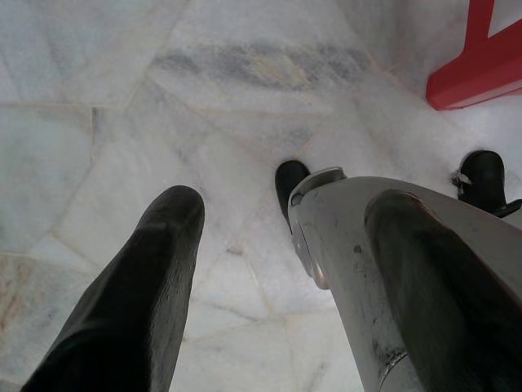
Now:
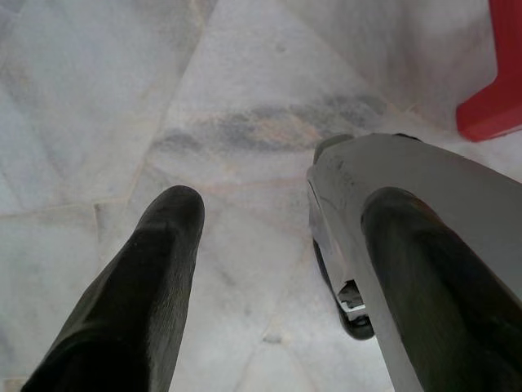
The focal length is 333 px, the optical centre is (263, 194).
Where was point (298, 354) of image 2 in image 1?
[254, 266]
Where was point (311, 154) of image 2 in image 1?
[297, 95]
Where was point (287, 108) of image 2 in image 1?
[282, 48]
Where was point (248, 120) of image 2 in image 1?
[246, 53]
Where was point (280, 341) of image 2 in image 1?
[241, 253]
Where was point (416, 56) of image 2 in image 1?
[405, 22]
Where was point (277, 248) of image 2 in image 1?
[252, 174]
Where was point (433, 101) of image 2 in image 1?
[411, 67]
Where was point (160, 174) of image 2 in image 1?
[158, 89]
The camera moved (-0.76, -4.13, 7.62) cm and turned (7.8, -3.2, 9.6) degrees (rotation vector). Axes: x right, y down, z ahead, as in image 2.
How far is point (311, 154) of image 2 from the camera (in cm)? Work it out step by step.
Match in image 1: (297, 95)
Lens distortion: small
Without the rotation = (297, 95) rotated by (-7.8, 3.2, -9.6) degrees = (302, 136)
Shift in y = 136 − 154 = -18 px
Pixels from centre = 136 − 194 = -58 px
Depth = (focal length × move down − pixels from centre × move ahead) ÷ shift = (333 × (-4.13) − (-58) × 7.62) ÷ (-18) = (-1375.29 − (-441.96)) ÷ (-18) = -933.33 ÷ (-18) = 51.9 cm
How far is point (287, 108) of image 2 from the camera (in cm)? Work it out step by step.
Match in image 1: (282, 48)
Lens distortion: small
Without the rotation = (282, 48) rotated by (-7.8, 3.2, -9.6) degrees = (279, 96)
Shift in y = 96 − 108 = -12 px
Pixels from centre = 96 − 194 = -98 px
Depth = (focal length × move down − pixels from centre × move ahead) ÷ shift = (333 × (-4.13) − (-98) × 7.62) ÷ (-12) = (-1375.29 − (-746.76)) ÷ (-12) = -628.53 ÷ (-12) = 52.4 cm
